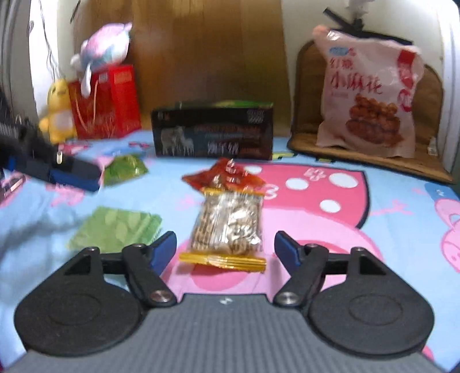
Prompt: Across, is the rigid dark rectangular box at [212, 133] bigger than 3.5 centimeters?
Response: yep

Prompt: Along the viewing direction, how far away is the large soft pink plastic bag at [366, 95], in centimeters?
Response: 26.8 centimeters

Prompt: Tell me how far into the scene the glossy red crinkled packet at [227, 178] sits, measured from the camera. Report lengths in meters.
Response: 0.244 meters

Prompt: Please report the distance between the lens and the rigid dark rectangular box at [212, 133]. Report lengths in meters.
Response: 0.304 meters

